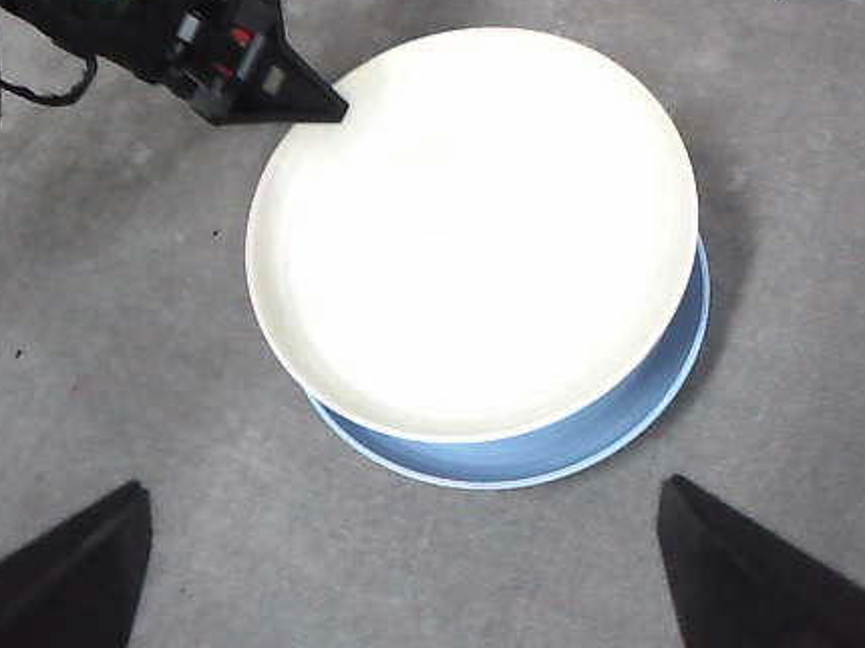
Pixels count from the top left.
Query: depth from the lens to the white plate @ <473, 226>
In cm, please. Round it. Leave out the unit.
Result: 42
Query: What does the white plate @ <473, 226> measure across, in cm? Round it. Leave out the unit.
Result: 20
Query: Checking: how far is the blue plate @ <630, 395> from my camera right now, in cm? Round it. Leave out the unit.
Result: 39
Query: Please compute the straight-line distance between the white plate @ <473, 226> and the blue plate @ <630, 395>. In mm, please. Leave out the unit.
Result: 104
